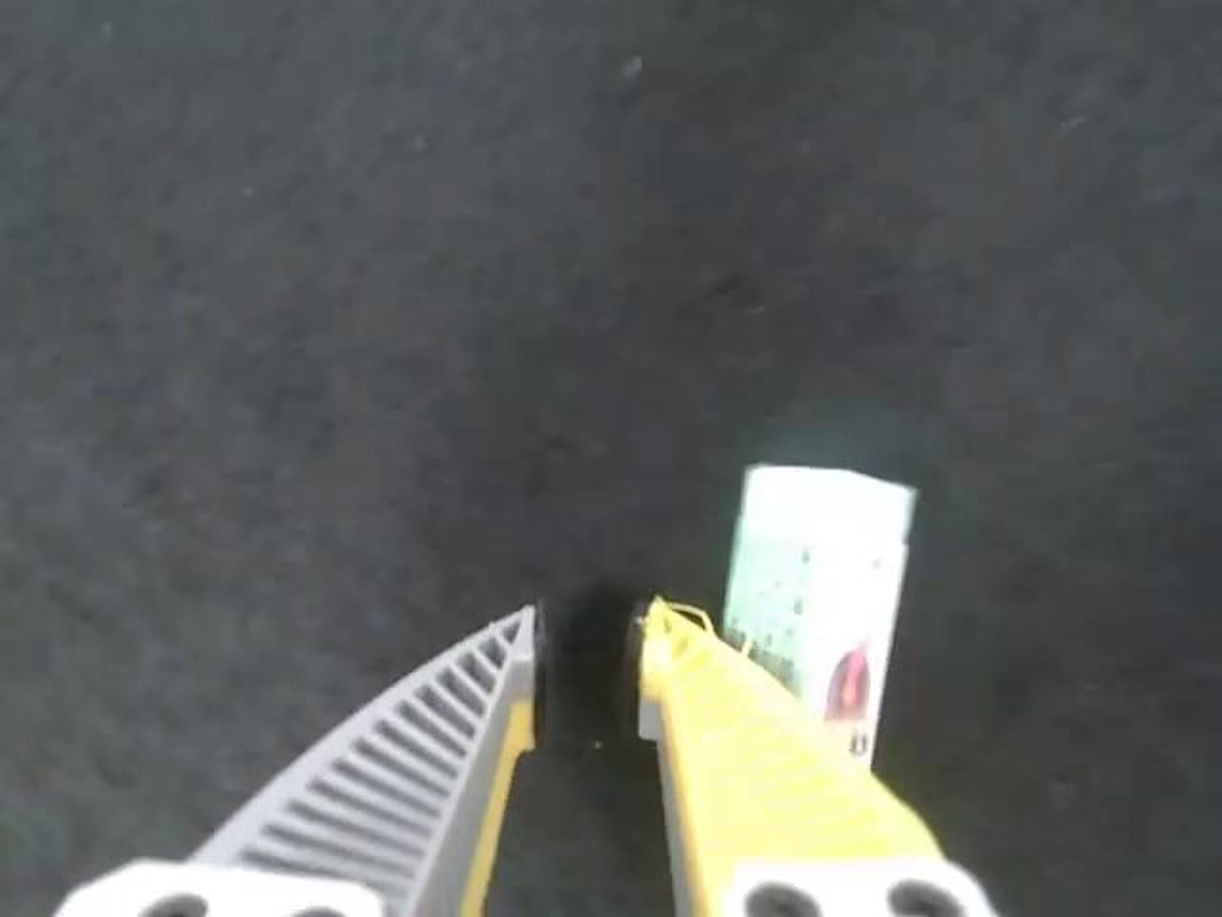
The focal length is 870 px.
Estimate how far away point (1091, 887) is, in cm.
13.7
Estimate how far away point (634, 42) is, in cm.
14.1
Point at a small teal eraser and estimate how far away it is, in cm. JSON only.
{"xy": [821, 575], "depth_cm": 12.9}
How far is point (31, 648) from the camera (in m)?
0.15
